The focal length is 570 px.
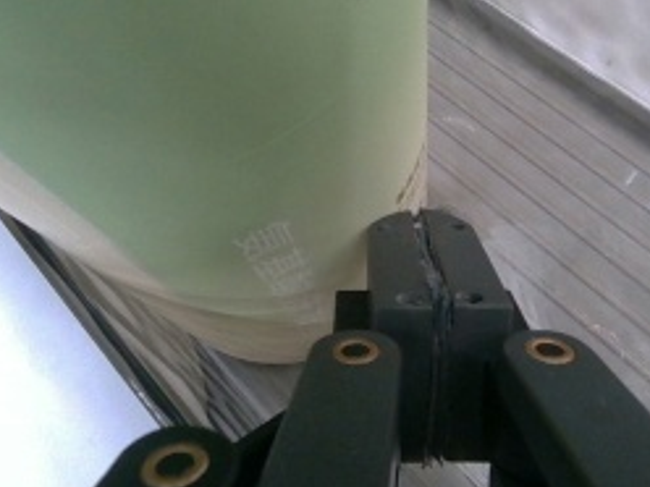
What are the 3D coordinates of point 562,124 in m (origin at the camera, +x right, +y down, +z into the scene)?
(0.076, -0.038, 0.175)

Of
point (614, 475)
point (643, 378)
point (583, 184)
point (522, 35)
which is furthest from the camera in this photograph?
point (522, 35)

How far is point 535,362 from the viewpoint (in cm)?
6.7

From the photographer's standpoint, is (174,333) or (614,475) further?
(174,333)

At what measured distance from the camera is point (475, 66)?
18.8cm

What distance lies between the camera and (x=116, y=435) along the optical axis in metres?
0.160

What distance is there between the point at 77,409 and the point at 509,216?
135 millimetres

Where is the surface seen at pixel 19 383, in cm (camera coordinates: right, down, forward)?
(-8.7, 4.0, 17.0)

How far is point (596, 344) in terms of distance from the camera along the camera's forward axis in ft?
0.489

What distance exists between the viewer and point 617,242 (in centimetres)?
15.9

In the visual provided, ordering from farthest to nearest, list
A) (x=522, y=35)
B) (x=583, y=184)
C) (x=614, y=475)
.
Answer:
(x=522, y=35)
(x=583, y=184)
(x=614, y=475)

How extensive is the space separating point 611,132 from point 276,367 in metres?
0.125

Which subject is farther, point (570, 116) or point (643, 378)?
point (570, 116)

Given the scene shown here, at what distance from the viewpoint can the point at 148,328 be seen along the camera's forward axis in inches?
6.73

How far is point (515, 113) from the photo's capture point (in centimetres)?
17.9

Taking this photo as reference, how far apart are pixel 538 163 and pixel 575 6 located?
1.96 inches

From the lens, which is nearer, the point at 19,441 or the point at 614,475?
the point at 614,475

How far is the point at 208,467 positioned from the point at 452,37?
175mm

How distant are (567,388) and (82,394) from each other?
0.143 m

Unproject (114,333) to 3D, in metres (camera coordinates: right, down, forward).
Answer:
(-0.061, 0.026, 0.172)

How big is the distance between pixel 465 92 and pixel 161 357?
12.6cm

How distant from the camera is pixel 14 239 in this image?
189 millimetres

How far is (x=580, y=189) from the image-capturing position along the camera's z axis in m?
0.166
